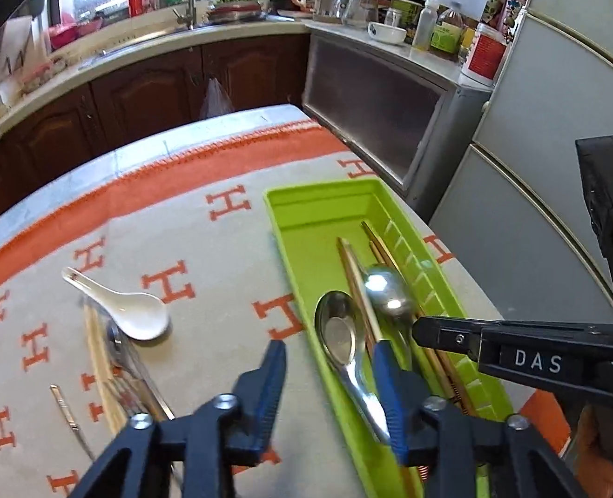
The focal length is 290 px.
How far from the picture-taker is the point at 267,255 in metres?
0.27

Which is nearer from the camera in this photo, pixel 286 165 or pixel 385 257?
pixel 385 257

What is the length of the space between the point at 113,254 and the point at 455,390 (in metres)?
0.35

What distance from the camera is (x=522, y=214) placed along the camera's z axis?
443 mm

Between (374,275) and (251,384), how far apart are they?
0.562ft

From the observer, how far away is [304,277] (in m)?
0.25

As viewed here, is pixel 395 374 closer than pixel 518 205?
Yes

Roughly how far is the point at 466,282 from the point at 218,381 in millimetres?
252

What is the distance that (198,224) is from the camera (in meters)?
0.28

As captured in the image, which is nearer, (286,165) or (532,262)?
(286,165)

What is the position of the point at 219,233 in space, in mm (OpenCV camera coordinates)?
(-87, -17, 279)

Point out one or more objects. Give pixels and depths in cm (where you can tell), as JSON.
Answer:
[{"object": "fork", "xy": [129, 389], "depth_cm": 17.4}, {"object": "green tray", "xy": [280, 221]}, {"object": "white ceramic spoon", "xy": [134, 312], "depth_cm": 21.1}, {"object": "orange-lettered cloth", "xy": [216, 259], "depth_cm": 25.9}]

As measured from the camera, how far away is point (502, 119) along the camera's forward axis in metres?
0.41

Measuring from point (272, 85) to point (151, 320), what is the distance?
0.98m

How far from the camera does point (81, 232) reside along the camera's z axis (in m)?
0.27

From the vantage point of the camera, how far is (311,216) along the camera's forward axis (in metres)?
0.28

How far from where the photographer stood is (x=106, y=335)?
19.9 centimetres

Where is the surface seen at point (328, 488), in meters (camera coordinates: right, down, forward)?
(0.012, 0.162, 0.143)
